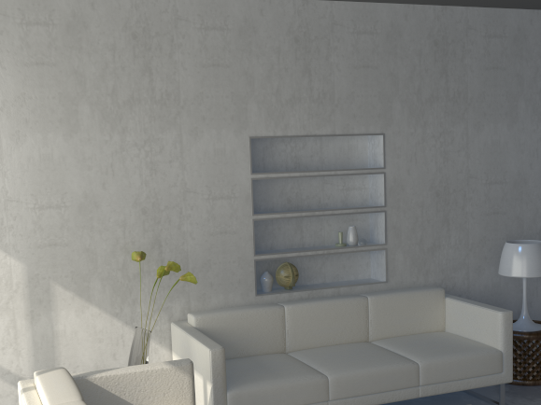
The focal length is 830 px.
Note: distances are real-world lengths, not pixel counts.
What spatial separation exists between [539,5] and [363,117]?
146cm

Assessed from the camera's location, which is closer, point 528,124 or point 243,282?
point 243,282

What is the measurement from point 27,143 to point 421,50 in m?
2.57

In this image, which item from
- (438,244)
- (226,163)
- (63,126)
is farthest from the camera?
(438,244)

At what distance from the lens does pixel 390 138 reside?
5.43 metres

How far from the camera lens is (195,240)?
4.99m

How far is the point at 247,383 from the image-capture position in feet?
14.1

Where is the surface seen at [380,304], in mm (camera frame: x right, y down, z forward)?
(698, 647, 5191)

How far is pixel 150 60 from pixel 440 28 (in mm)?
1964

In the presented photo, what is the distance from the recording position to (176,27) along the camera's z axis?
489 cm

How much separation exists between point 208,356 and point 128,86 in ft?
5.41

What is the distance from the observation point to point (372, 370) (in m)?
4.51

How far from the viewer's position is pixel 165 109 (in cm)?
489

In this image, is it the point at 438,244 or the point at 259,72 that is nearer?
the point at 259,72

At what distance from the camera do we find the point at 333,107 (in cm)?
528

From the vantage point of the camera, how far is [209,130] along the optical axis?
4.99 metres

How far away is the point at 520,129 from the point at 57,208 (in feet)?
10.5

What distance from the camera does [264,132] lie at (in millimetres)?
5119

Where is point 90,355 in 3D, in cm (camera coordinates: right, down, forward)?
(-104, 88, 479)

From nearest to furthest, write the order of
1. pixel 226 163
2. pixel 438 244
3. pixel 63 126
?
pixel 63 126, pixel 226 163, pixel 438 244

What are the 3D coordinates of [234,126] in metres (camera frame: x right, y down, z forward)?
(-0.21, -0.46, 5.05)

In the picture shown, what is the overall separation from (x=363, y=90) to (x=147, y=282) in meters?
1.83

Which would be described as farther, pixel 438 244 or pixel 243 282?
pixel 438 244
